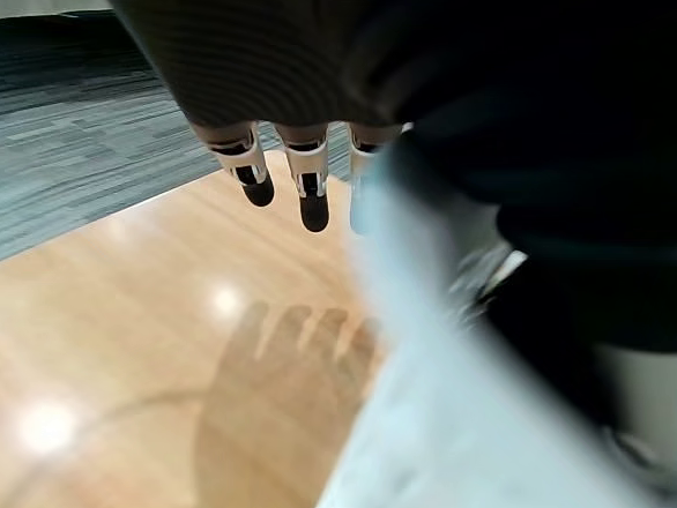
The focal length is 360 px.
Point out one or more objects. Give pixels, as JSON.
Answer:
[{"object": "table", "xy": [105, 352]}]

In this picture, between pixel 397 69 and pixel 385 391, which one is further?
pixel 385 391

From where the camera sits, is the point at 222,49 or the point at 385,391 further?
the point at 385,391

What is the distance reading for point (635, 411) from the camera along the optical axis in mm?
73

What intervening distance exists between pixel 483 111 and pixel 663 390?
0.212 feet

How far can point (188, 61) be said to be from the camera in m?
0.07

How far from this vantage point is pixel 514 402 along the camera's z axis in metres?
0.08

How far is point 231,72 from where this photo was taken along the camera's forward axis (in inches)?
2.72

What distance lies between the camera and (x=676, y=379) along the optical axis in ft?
0.22

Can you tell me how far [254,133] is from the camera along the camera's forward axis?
0.382ft

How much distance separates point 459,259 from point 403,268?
13 mm

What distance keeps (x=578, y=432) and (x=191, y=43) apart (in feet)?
0.36

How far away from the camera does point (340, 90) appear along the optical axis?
0.07 m

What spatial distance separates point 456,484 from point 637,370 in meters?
0.04

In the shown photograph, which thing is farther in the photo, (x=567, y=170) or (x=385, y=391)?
(x=385, y=391)

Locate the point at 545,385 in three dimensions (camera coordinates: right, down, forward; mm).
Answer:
(48, 30, 82)

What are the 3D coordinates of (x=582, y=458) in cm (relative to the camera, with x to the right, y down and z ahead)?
(5.1, 4.3, 7.3)

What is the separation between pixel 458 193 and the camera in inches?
2.76
